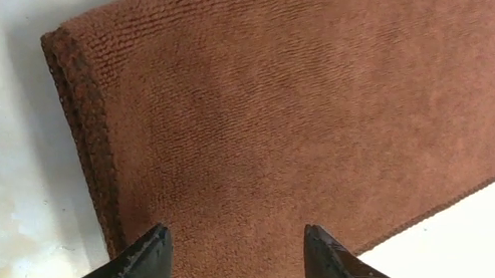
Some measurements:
Operator: How far past the fingertips, in the pointing direction, is the brown towel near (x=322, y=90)? I need it in metres. Just the number.
Robot: 0.060
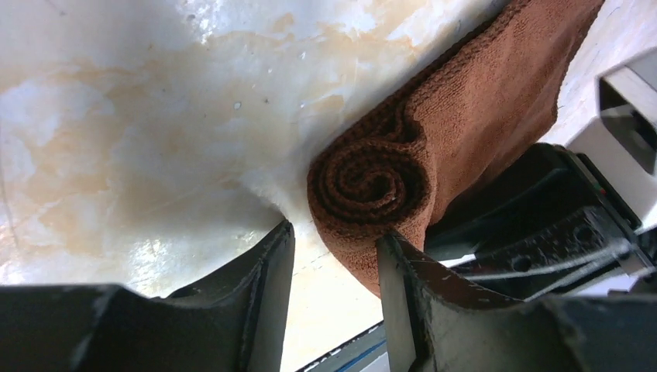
Operator: How far past the fingertips, in the pointing direction, is the brown towel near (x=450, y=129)? I need it in metres. Just the number.
Robot: 0.043
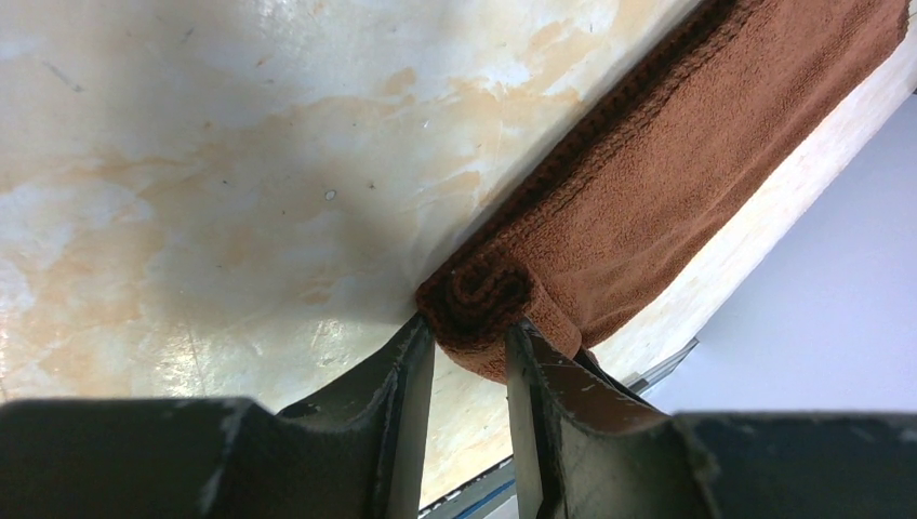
Operator: How far past the fingertips, in the pointing direction, is the brown towel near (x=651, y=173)? I need it in metres. Just the number.
Robot: 0.043
